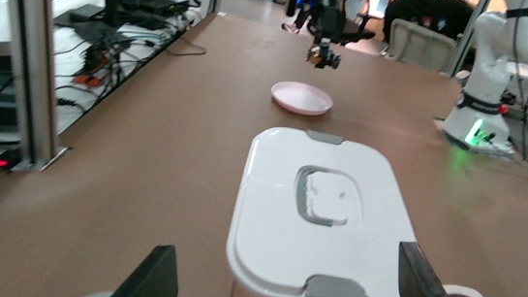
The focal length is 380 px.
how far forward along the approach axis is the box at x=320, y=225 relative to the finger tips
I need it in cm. Approx. 28.5 centimetres
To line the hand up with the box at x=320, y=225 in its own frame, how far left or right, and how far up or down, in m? 0.018 metres right and 0.106 metres down
